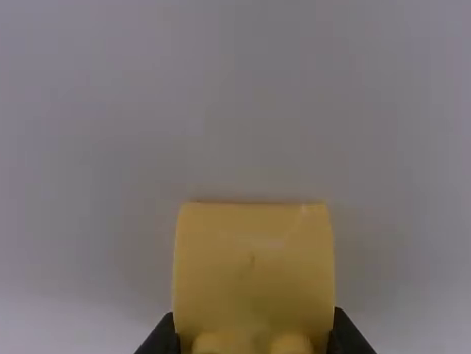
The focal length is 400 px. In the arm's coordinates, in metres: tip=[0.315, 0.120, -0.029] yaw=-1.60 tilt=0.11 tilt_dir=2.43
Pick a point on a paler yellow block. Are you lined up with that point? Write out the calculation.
Paler yellow block: at (255, 269)
Going straight down, the gripper lands at: (255, 333)
Offset right in the image ≈ 0.000 m
Offset up in the image ≈ 0.025 m
Image right, in the arm's axes = (cos(yaw), sin(yaw)) = (cos(-1.60), sin(-1.60)) = (-0.029, -1.000)
Image up, in the arm's axes = (-sin(yaw), cos(yaw)) = (1.000, -0.029)
Move = offset right × image right + offset up × image up = 0.000 × (-0.029, -1.000) + 0.025 × (1.000, -0.029) = (0.025, -0.001) m
Target = tip + move = (0.315, 0.120) + (0.025, -0.001) = (0.340, 0.119) m
Distance to move = √(0.025² + (-0.001)²) = 0.025 m
Lined up (within 0.02 m)? 0.025 ≥ 0.02, so no
